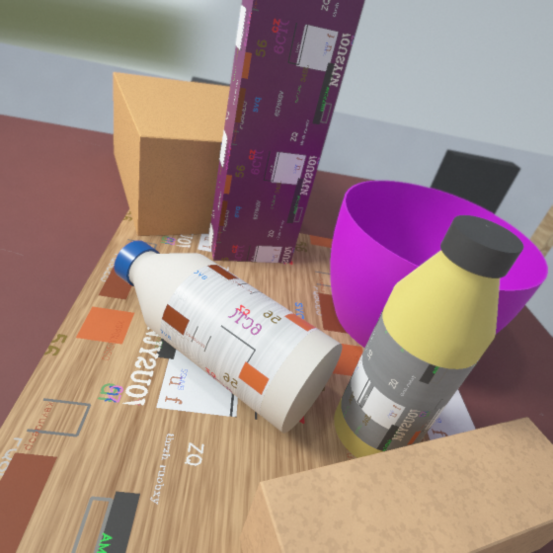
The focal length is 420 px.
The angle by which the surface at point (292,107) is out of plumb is 0°.
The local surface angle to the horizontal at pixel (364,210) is 84°.
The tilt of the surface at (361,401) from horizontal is 90°.
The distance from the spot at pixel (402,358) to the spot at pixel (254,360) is 75mm.
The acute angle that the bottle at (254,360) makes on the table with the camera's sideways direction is 36°.
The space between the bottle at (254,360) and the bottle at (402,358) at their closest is 12mm.
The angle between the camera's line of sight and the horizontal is 35°.
